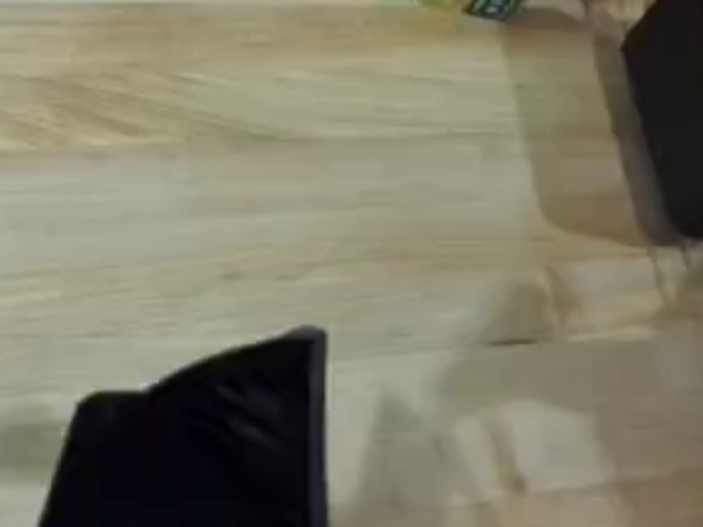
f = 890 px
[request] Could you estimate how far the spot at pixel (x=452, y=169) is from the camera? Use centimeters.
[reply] 57.4 cm.
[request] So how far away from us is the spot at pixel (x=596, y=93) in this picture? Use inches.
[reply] 24.5 in.
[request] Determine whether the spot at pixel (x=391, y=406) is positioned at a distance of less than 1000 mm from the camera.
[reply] Yep.
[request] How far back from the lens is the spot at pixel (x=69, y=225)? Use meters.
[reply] 0.496 m.
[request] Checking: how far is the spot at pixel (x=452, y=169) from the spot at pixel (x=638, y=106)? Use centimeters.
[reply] 12.8 cm.
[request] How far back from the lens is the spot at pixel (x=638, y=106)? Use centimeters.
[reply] 58.5 cm.
